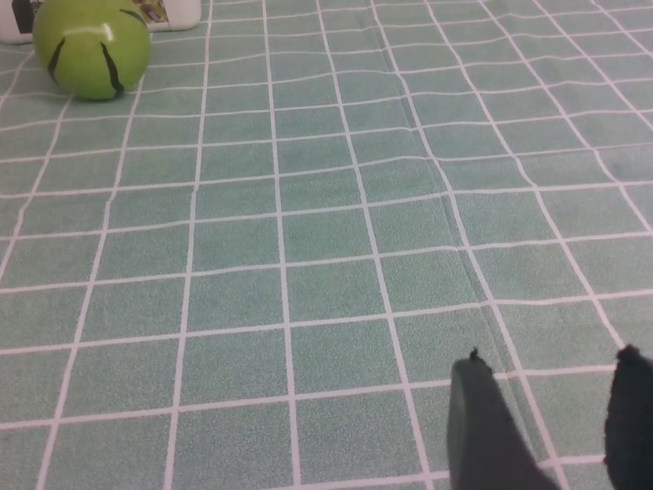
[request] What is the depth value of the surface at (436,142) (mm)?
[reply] 392 mm
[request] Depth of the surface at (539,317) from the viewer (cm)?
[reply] 28.5 cm
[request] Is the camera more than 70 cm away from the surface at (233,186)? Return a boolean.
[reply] false
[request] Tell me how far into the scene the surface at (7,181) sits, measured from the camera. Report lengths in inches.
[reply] 14.7 in
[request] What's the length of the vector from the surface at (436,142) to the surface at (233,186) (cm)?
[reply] 13.1 cm
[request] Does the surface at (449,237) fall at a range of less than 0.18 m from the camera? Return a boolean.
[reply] false
